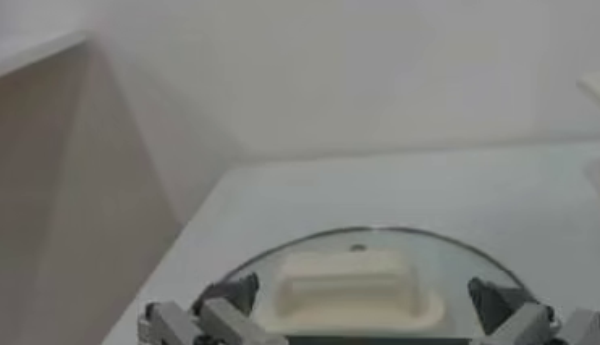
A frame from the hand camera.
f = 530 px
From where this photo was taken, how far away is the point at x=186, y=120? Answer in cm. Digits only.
74.8
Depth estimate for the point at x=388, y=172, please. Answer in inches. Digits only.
25.0
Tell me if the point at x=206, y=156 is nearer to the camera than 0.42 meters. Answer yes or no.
no
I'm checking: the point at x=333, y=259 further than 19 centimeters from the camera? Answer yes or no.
yes
